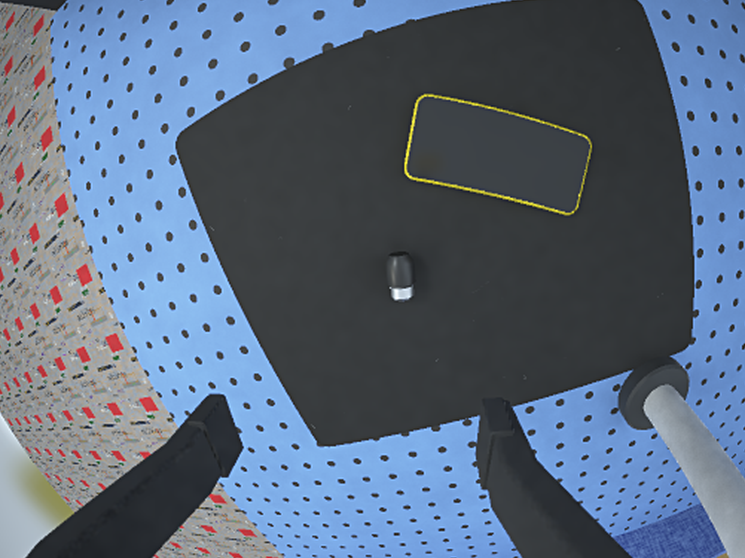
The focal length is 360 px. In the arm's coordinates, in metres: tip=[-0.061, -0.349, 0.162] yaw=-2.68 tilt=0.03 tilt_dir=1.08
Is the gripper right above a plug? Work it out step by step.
Plug: pixel (400, 276)
Going straight down, the gripper lands at: (396, 264)
Gap right in the image ≈ 0.004 m
Gap up in the image ≈ -0.008 m
Image right, in the arm's axes = (cos(yaw), sin(yaw)) = (cos(-2.68), sin(-2.68)) = (-0.895, -0.445)
Image up, in the arm's axes = (-sin(yaw), cos(yaw)) = (0.445, -0.895)
Move = gap right * image right + gap up * image up = 0.004 * (-0.895, -0.445) + (-0.008) * (0.445, -0.895) = (-0.007, 0.005) m
Target = tip + move = (-0.061, -0.349) + (-0.007, 0.005) = (-0.068, -0.344) m
Length of the move = sqrt((-0.007)^2 + 0.005^2) = 0.009 m
Lined up (within 0.02 m)? 0.009 < 0.02, so yes
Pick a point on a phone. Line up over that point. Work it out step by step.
Phone: pixel (497, 154)
Going straight down, the gripper lands at: (396, 264)
Gap right in the image ≈ 0.077 m
Gap up in the image ≈ 0.085 m
Image right, in the arm's axes = (cos(yaw), sin(yaw)) = (cos(-2.68), sin(-2.68)) = (-0.895, -0.445)
Image up, in the arm's axes = (-sin(yaw), cos(yaw)) = (0.445, -0.895)
Move = gap right * image right + gap up * image up = 0.077 * (-0.895, -0.445) + 0.085 * (0.445, -0.895) = (-0.031, -0.110) m
Target = tip + move = (-0.061, -0.349) + (-0.031, -0.110) = (-0.092, -0.459) m
Length of the move = sqrt((-0.031)^2 + (-0.110)^2) = 0.114 m
Lined up already (within 0.02 m)? 0.114 >= 0.02, so no
